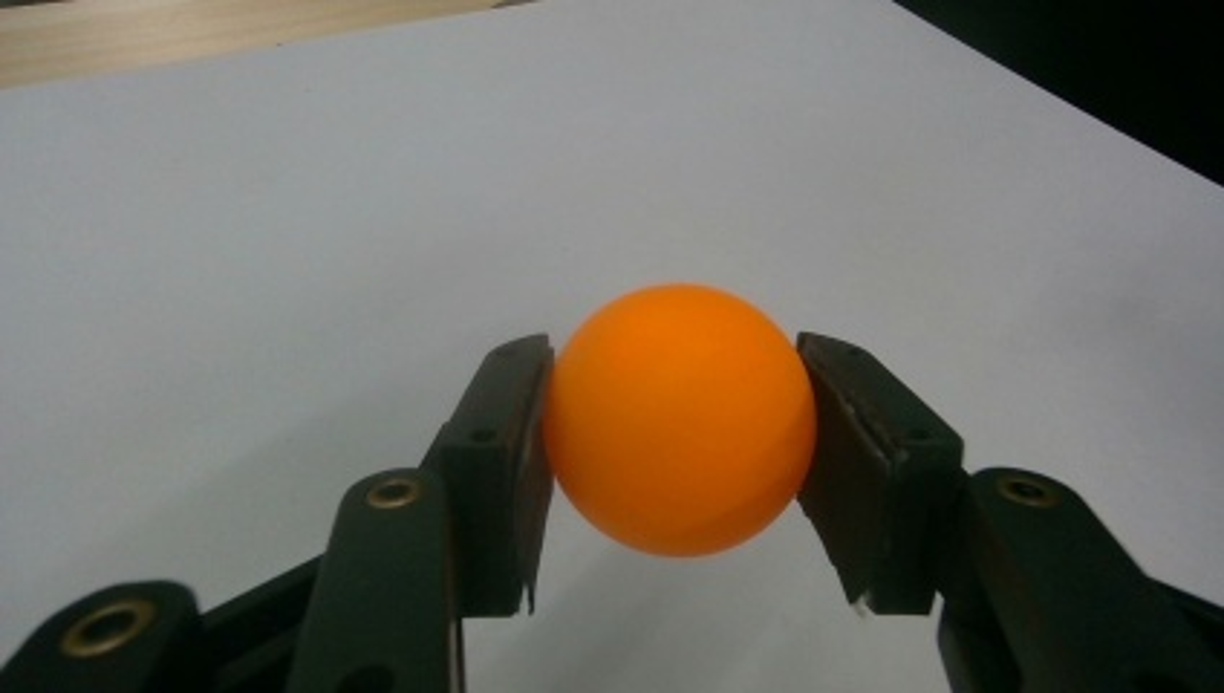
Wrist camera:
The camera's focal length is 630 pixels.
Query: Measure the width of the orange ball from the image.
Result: 3.4 centimeters
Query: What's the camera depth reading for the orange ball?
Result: 6.8 centimeters
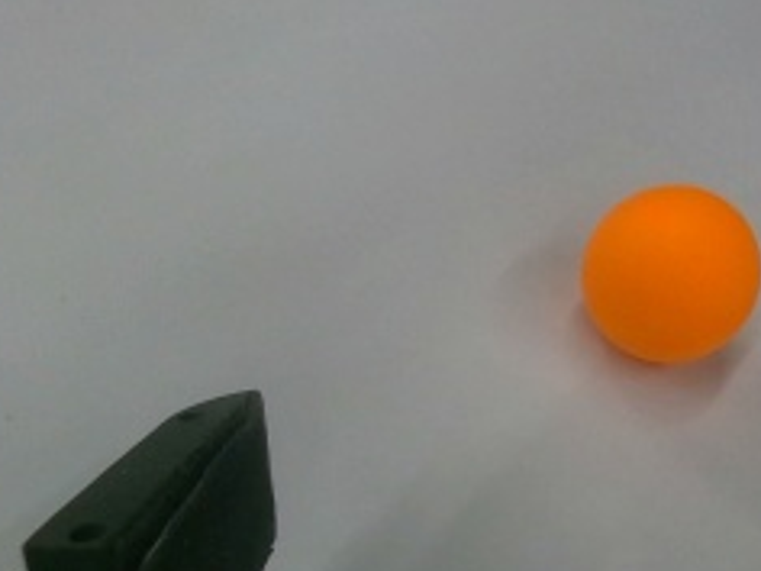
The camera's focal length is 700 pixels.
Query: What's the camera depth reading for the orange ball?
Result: 14.5 centimeters
